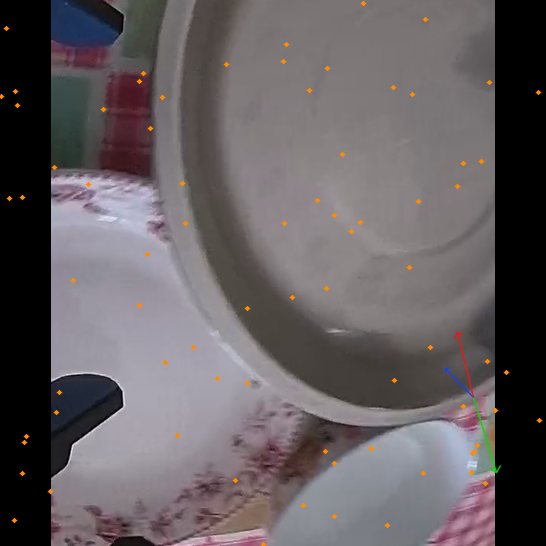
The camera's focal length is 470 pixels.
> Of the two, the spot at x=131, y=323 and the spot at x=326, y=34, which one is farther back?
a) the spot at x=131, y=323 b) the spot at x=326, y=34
a)
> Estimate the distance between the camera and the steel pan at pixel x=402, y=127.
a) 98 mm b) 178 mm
b)
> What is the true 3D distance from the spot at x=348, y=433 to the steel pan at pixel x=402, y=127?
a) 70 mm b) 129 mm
b)
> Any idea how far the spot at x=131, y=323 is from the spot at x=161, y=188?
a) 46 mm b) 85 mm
b)
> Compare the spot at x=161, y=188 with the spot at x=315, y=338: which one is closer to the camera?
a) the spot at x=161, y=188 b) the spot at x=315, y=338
a)
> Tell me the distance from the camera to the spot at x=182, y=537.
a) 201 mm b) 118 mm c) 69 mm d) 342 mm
a)
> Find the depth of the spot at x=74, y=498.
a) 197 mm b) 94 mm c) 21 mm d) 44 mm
a)
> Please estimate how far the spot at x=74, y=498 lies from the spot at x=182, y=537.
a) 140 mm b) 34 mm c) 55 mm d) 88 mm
c)
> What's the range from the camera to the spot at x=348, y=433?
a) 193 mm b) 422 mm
a)
